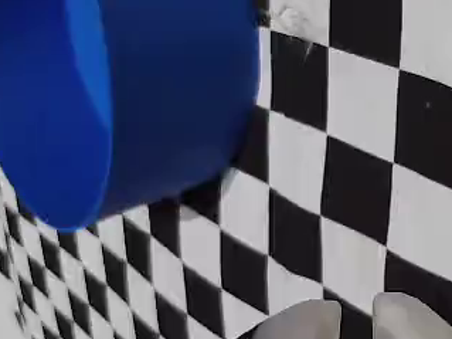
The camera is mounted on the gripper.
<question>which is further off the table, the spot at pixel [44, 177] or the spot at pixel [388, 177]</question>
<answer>The spot at pixel [44, 177]</answer>
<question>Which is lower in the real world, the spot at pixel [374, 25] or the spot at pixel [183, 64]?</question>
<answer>The spot at pixel [374, 25]</answer>
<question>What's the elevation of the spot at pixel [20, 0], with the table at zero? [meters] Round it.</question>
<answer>Roughly 0.02 metres</answer>
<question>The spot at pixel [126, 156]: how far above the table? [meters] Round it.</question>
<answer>Roughly 0.04 metres</answer>
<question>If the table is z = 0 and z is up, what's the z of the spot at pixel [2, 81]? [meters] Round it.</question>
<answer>Roughly 0.03 metres</answer>
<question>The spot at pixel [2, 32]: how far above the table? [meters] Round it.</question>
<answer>Roughly 0.03 metres</answer>
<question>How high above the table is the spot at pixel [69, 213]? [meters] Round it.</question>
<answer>Roughly 0.03 metres</answer>
